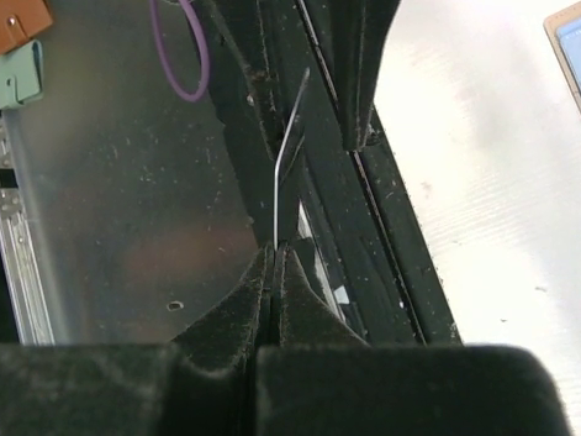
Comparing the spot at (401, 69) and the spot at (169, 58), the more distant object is the spot at (169, 58).
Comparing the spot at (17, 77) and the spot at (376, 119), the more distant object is the spot at (17, 77).
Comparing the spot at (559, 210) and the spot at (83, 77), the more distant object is the spot at (83, 77).
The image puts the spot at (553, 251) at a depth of 34.1 centimetres.
